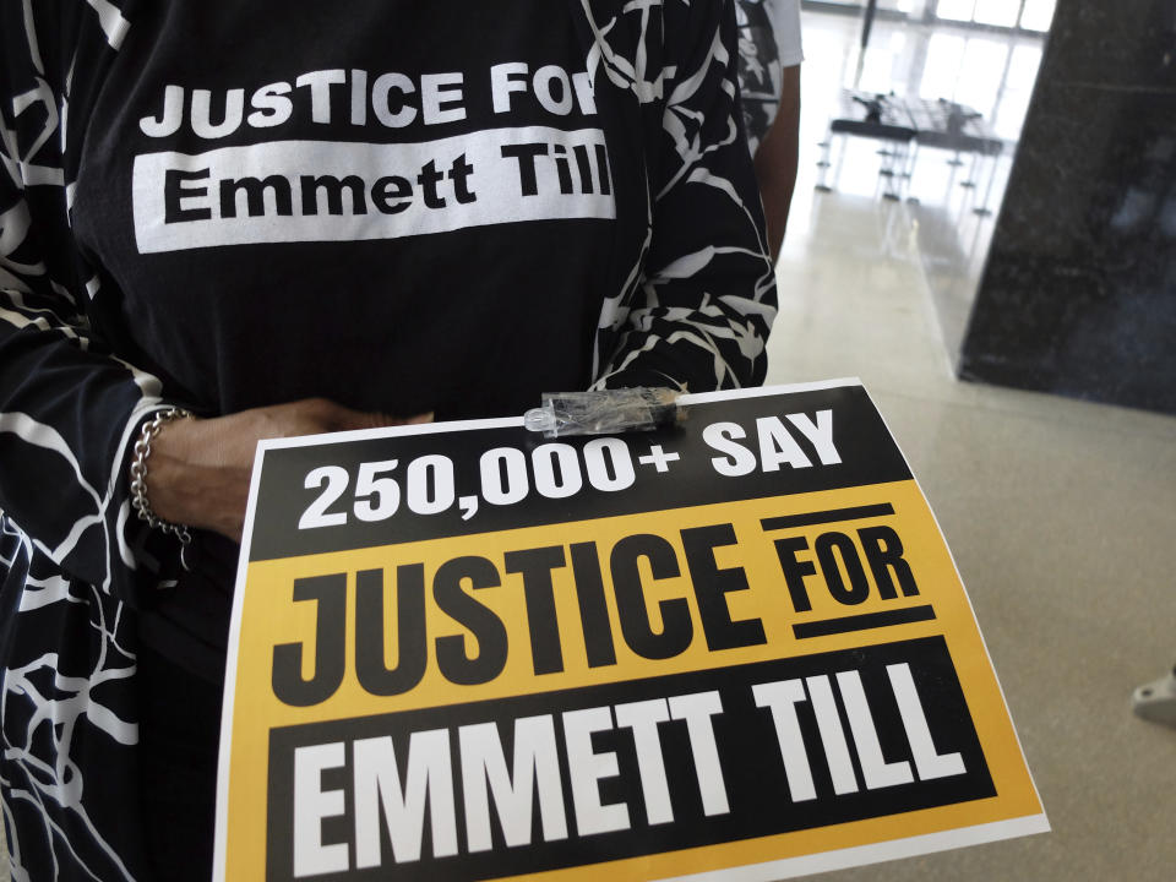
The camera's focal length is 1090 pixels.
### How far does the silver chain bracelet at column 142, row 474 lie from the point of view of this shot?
Around 71.1 centimeters

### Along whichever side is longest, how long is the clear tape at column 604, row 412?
Around 9.7 centimeters

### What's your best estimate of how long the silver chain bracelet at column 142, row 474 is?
Around 7.6 centimeters

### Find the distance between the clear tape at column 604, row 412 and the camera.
Around 66.1 centimeters

